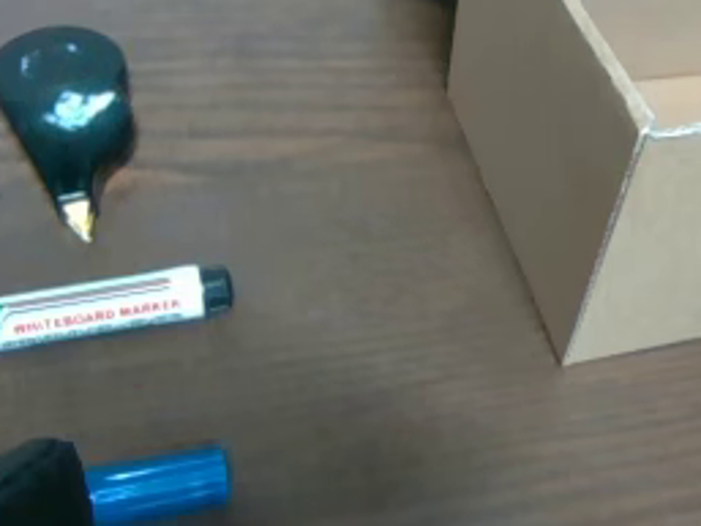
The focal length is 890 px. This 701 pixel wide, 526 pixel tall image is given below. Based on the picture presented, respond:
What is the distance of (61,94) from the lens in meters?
0.315

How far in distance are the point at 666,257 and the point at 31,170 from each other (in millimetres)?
214

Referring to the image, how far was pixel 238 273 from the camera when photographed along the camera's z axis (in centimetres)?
29.3

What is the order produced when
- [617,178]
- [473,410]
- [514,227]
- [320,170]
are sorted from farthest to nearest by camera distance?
[320,170] > [514,227] > [473,410] > [617,178]

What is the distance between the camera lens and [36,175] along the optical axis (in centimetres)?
31.8

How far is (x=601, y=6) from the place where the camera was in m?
0.337

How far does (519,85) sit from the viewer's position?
0.891 feet

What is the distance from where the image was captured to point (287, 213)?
310 millimetres

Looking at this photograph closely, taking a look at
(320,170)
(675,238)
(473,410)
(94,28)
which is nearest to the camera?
(675,238)

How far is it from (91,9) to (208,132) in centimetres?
9.3

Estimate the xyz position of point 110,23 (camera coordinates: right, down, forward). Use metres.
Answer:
(-0.098, -0.100, 0.377)

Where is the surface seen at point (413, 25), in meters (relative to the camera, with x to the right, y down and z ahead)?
(0.028, -0.105, 0.385)

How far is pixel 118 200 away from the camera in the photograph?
12.33 inches

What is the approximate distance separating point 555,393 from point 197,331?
109 mm

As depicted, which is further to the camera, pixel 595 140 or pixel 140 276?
pixel 140 276

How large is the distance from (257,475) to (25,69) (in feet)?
0.556

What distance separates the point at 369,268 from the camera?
29.6 centimetres

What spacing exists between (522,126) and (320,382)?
0.100m

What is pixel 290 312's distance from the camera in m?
0.284

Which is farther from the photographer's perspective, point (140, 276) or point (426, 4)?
point (426, 4)

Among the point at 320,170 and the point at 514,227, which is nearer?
the point at 514,227

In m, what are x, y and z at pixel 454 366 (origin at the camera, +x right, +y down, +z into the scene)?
(0.032, 0.031, 0.272)

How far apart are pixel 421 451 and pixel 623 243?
0.081m
